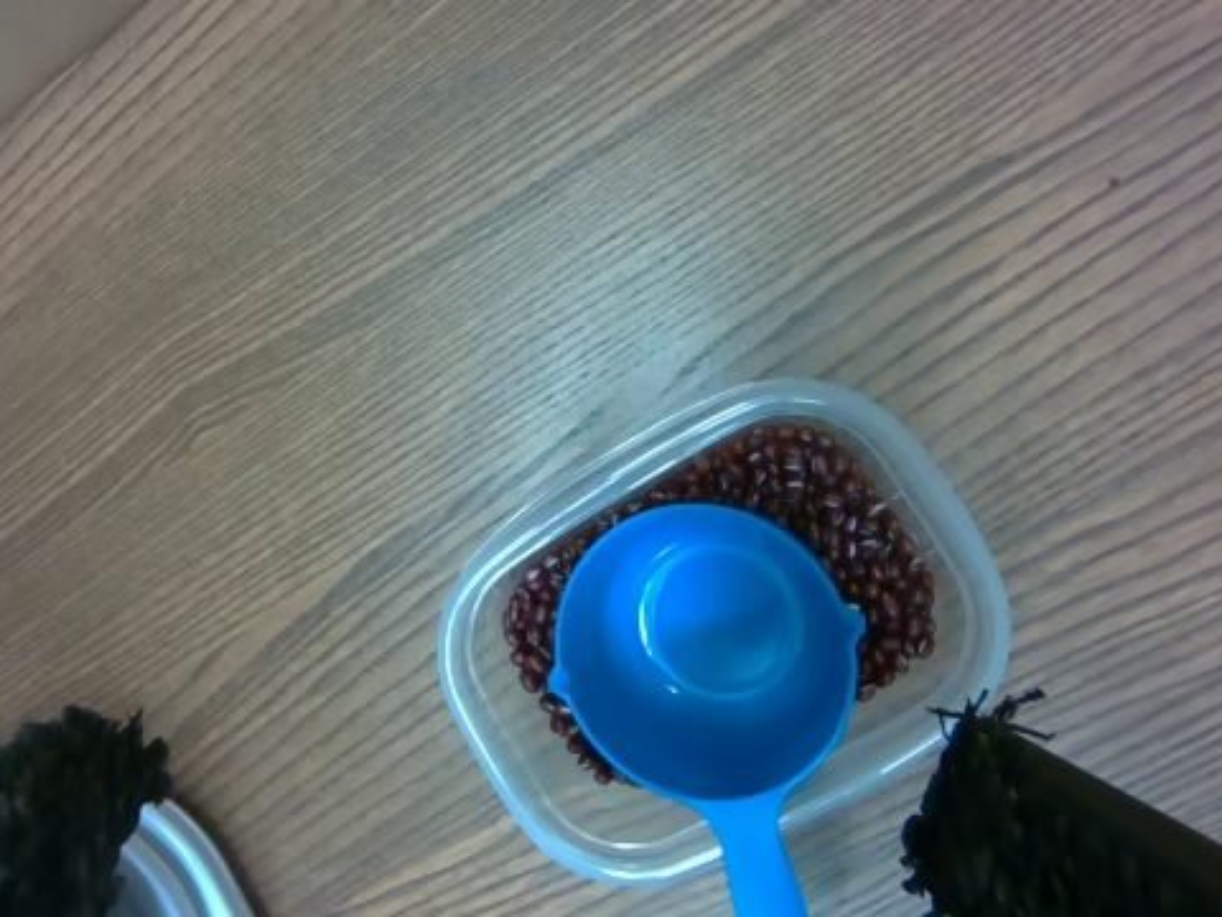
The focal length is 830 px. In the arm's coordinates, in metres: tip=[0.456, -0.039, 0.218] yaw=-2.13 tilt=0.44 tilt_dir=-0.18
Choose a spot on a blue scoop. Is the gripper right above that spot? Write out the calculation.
Blue scoop: at (711, 627)
Spot straight below the gripper: (636, 553)
Gap right in the image ≈ 0.024 m
Gap up in the image ≈ -0.025 m
Image right, in the arm's axes = (cos(yaw), sin(yaw)) = (cos(-2.13), sin(-2.13)) = (-0.531, -0.848)
Image up, in the arm's axes = (-sin(yaw), cos(yaw)) = (0.848, -0.531)
Move = gap right * image right + gap up * image up = 0.024 * (-0.531, -0.848) + (-0.025) * (0.848, -0.531) = (-0.034, -0.007) m
Target = tip + move = (0.456, -0.039) + (-0.034, -0.007) = (0.422, -0.046) m
Distance to move = sqrt((-0.034)^2 + (-0.007)^2) = 0.035 m
Lined up (within 0.02 m)? 0.035 >= 0.02, so no
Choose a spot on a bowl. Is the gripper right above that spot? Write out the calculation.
Bowl: at (614, 831)
Spot straight below the gripper: (636, 553)
Gap right in the image ≈ -0.005 m
Gap up in the image ≈ -0.086 m
Image right, in the arm's axes = (cos(yaw), sin(yaw)) = (cos(-2.13), sin(-2.13)) = (-0.531, -0.848)
Image up, in the arm's axes = (-sin(yaw), cos(yaw)) = (0.848, -0.531)
Move = gap right * image right + gap up * image up = -0.005 * (-0.531, -0.848) + (-0.086) * (0.848, -0.531) = (-0.070, 0.050) m
Target = tip + move = (0.456, -0.039) + (-0.070, 0.050) = (0.386, 0.011) m
Distance to move = sqrt((-0.070)^2 + 0.050^2) = 0.086 m
Lined up (within 0.02 m)? 0.086 >= 0.02, so no
